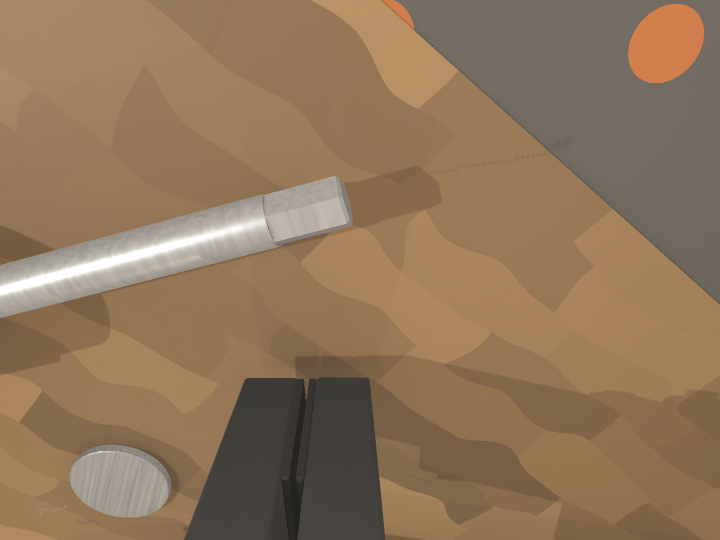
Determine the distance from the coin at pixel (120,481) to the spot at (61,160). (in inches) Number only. 2.7
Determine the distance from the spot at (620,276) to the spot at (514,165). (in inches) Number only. 1.1
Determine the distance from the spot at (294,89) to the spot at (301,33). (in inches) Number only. 0.3
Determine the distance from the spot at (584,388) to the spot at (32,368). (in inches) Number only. 4.1
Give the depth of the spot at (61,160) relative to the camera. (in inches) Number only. 3.1
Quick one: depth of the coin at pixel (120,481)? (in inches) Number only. 4.2
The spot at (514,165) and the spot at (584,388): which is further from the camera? spot at (584,388)
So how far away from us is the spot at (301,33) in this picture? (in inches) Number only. 2.7
